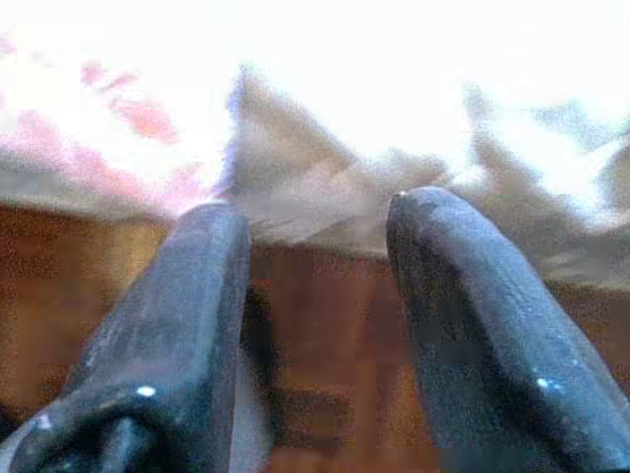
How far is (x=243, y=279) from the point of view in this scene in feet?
0.262

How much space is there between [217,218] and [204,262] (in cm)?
1.4

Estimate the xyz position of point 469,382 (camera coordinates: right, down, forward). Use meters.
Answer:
(0.019, 0.018, 0.066)

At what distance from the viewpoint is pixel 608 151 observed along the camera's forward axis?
0.269 meters

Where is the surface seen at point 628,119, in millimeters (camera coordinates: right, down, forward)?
(157, -59, 266)

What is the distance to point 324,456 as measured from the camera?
683 millimetres

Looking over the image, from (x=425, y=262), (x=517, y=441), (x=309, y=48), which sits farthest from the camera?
(x=309, y=48)

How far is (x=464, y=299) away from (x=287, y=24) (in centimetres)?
20.1

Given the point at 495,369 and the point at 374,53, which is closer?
the point at 495,369

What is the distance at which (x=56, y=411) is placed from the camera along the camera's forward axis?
6.0cm

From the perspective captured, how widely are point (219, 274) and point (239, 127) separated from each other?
0.621 feet

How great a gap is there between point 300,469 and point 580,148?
0.564m

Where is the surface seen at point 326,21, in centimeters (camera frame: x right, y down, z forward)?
(0.5, -9.8, 24.3)

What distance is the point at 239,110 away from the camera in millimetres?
246

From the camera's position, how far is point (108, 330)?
0.199 ft

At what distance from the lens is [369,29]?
25.0 centimetres

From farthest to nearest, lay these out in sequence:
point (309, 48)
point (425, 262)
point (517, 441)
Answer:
point (309, 48) > point (425, 262) > point (517, 441)

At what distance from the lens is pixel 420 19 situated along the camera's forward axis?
25.2 centimetres

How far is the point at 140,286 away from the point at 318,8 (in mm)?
206

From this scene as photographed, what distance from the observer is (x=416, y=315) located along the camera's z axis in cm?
8.6

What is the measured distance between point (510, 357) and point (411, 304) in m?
0.031

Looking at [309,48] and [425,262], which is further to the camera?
[309,48]
